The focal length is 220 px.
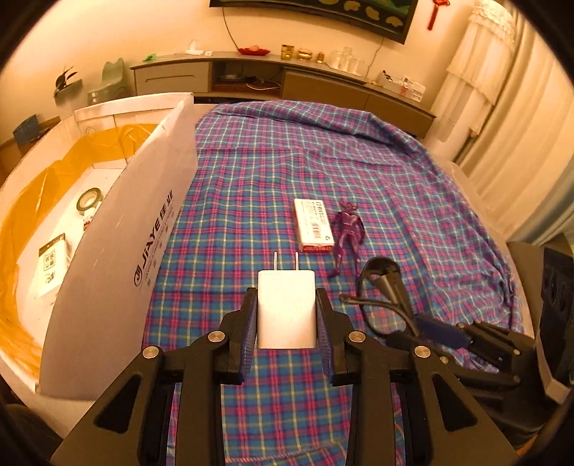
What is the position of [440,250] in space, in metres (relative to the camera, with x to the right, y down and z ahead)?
(0.252, 0.021, 0.294)

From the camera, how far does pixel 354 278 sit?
0.245m

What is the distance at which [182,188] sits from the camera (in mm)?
250

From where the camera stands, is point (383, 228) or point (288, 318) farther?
point (383, 228)

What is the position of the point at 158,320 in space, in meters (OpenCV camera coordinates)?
(-0.122, 0.080, 0.179)

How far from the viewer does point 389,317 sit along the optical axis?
222mm

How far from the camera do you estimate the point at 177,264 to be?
0.718ft

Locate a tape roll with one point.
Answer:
[89,201]

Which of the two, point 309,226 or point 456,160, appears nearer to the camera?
point 309,226

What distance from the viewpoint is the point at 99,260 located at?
0.331 ft

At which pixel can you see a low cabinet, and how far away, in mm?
(287, 79), 1178 mm

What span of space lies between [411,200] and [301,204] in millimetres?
233

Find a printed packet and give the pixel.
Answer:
(52, 262)

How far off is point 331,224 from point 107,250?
9.84 inches

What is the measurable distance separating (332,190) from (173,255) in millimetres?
239

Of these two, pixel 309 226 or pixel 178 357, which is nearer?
pixel 178 357

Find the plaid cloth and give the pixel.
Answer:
[413, 186]

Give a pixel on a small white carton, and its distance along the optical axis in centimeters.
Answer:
[314, 224], 26.3 centimeters

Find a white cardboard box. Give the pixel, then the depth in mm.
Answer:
(118, 251), 124 mm

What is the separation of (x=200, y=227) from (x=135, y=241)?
10.6 cm

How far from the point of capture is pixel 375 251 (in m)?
0.273

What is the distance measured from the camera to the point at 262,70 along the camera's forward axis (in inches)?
52.70

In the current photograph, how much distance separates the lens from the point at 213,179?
0.987 feet
